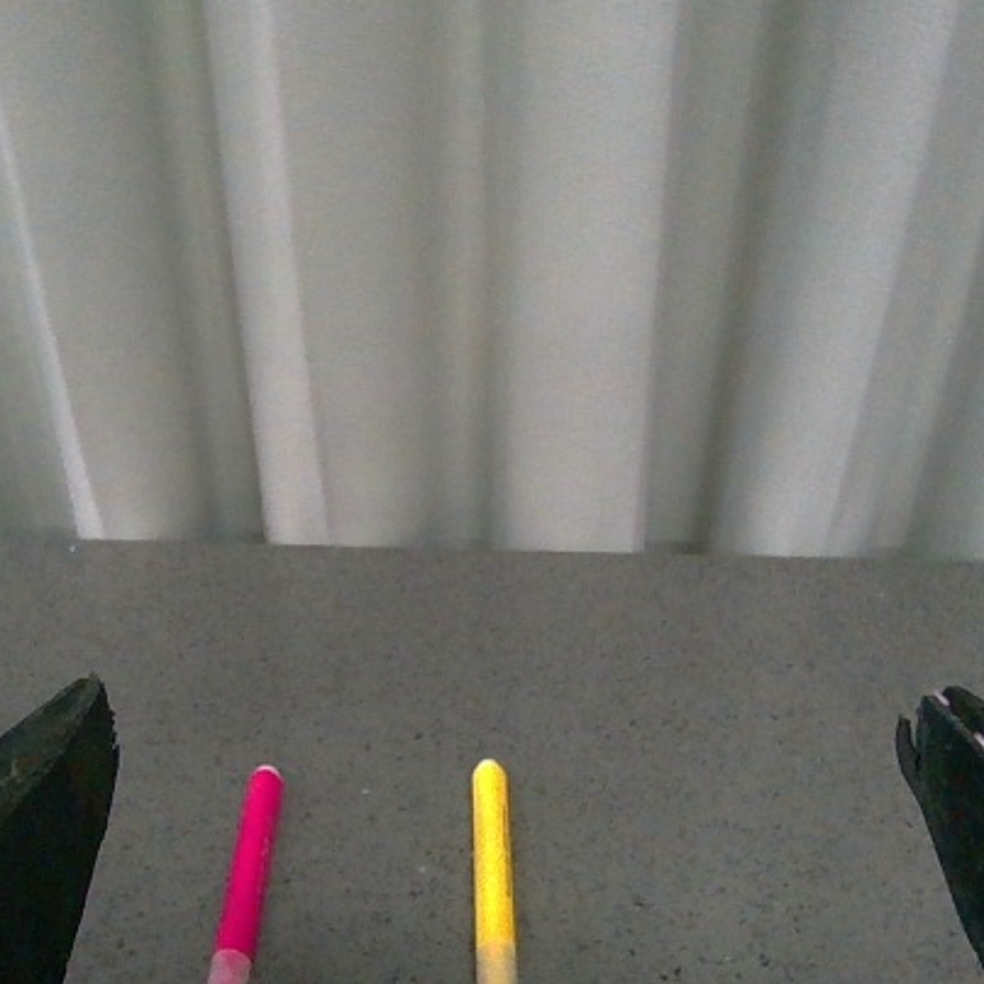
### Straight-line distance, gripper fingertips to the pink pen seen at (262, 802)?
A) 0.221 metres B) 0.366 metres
B) 0.366 metres

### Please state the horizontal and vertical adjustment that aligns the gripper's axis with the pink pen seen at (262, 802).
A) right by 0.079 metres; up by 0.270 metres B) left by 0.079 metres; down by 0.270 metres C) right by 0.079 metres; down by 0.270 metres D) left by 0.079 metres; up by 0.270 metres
B) left by 0.079 metres; down by 0.270 metres

